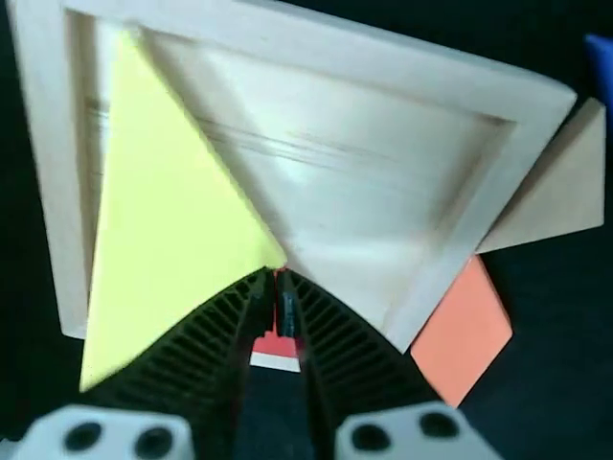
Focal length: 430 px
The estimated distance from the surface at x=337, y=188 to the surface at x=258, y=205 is 2.4 cm.
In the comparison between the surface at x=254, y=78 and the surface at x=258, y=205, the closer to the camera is the surface at x=254, y=78.
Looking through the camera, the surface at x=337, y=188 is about 12.3 cm away.
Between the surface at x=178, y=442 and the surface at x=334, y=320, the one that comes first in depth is the surface at x=178, y=442.
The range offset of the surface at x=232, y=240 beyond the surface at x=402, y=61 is 3.8 cm.
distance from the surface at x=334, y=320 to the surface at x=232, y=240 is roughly 4.5 cm
